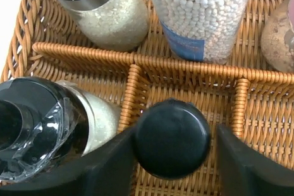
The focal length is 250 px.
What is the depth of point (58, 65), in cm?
23.1
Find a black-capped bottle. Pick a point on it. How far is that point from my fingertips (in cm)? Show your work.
Where the fingertips would meet: pixel (176, 131), depth ≈ 14.9 cm
Black-capped bottle: pixel (170, 137), depth ≈ 12.6 cm
Forward = object depth - fingertip depth = 12.6 - 14.9 = -2.3 cm
Right of the fingertips ≈ -0.2 cm
Down from the fingertips ≈ 0.0 cm
Distance = √(forward² + right² + down²) = √((-2.3)² + (-0.2)² + 0.0²) = 2.3 cm
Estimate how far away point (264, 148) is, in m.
0.223
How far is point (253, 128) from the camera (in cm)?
22.5
